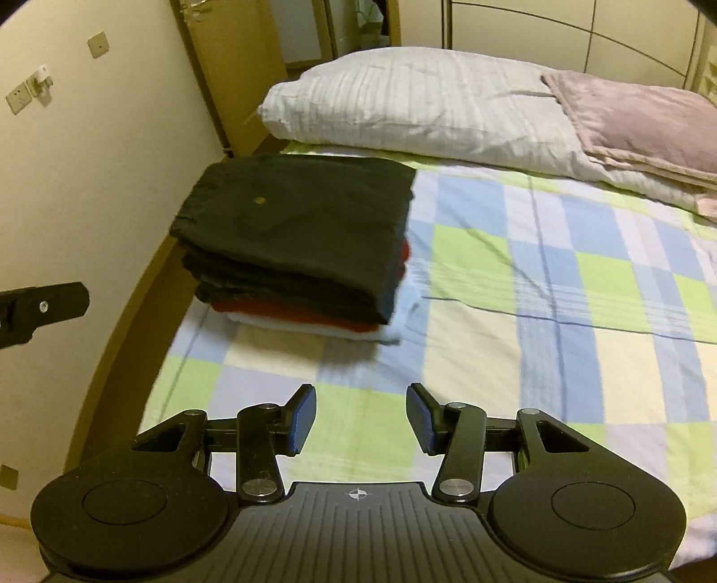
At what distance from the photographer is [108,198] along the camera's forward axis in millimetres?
930

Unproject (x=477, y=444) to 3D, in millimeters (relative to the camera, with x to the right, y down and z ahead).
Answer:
(28, 32, 73)

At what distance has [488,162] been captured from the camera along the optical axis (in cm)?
64.6

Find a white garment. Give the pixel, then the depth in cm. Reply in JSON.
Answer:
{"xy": [314, 330], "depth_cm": 46.0}

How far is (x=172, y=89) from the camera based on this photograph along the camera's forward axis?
3.428 ft

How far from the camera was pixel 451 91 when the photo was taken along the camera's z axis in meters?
0.657

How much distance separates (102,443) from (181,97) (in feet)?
4.775

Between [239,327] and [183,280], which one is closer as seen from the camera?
[239,327]

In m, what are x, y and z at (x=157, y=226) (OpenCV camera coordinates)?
(-0.856, -0.363, 1.218)

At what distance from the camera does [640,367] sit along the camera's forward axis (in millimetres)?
381

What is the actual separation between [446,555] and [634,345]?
56.2cm

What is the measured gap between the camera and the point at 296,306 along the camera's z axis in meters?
0.406

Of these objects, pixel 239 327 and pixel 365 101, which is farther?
pixel 365 101

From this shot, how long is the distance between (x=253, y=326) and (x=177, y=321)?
0.826 metres

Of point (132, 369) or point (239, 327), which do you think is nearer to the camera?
point (239, 327)

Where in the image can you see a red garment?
(287, 312)

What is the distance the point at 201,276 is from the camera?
41.8 cm

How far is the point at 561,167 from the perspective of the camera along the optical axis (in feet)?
1.979

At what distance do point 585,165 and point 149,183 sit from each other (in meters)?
1.488
